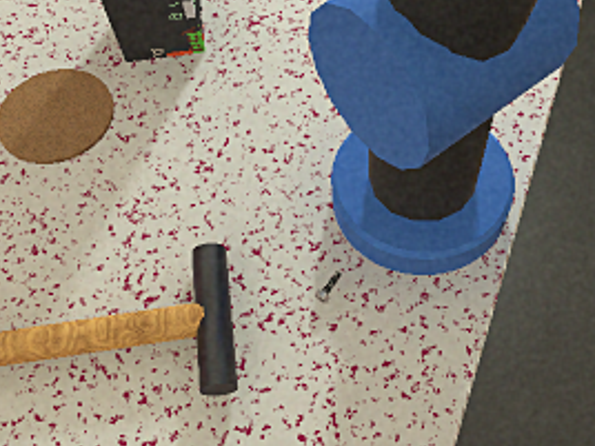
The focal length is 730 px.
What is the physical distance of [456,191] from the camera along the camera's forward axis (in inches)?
20.18

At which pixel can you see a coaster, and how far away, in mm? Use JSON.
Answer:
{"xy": [54, 116], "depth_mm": 655}

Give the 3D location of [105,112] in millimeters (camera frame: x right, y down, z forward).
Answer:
(-168, -97, 654)

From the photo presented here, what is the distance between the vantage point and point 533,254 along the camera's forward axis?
1.38m

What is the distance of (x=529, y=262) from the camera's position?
54.13 inches

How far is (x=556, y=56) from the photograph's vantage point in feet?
1.37

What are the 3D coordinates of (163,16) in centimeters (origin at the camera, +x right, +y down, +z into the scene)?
(-11.5, -17.8, 64.2)

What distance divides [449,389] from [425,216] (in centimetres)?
12.6

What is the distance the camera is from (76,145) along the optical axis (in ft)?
2.09

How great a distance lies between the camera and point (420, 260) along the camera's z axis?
53.1 centimetres

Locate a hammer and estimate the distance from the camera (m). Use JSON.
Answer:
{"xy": [74, 338], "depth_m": 0.527}

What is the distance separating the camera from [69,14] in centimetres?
72.2

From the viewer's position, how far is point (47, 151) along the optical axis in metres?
0.64
